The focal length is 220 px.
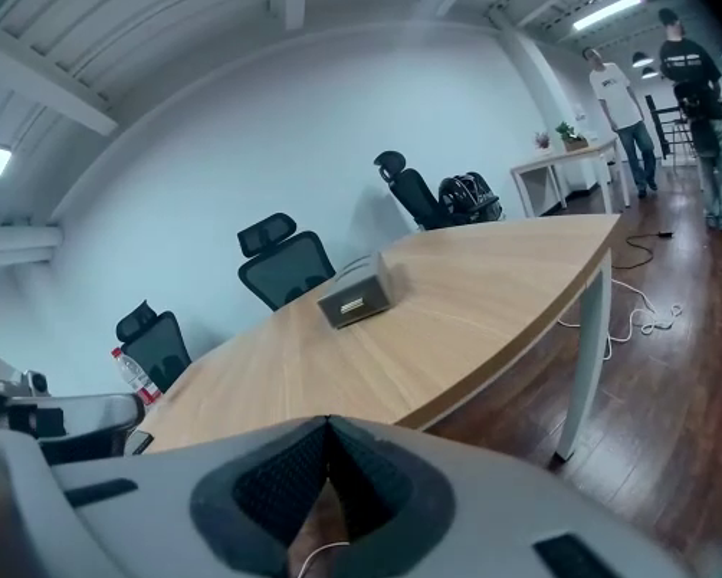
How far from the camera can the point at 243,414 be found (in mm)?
259

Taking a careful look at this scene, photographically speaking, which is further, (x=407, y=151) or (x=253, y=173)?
(x=407, y=151)

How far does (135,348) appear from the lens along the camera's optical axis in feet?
3.015

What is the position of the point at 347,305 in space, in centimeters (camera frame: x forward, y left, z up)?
(36.8, 2.3, -2.8)

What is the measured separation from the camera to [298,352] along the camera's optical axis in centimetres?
38.4

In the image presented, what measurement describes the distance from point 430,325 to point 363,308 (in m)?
0.128

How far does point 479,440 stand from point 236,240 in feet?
6.107

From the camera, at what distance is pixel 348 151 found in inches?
62.27

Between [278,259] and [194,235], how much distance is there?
87.4 cm

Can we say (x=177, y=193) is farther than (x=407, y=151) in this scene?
No

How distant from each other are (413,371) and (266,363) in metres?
0.326

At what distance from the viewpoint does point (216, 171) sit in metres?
1.347

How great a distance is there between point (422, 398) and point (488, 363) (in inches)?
2.70

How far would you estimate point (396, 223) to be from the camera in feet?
5.737

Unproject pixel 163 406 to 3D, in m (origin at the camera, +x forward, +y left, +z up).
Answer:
(0.431, 0.585, -0.344)

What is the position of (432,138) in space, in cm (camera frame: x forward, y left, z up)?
(173.2, -65.1, 131.9)

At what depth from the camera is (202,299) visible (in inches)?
56.20

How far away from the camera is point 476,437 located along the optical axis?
0.713 m

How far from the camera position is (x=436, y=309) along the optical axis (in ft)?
0.984

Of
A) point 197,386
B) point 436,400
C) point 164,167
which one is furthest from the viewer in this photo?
point 164,167

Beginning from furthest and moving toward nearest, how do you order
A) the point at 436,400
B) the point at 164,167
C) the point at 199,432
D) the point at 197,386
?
1. the point at 164,167
2. the point at 197,386
3. the point at 199,432
4. the point at 436,400

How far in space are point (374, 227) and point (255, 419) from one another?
1629mm
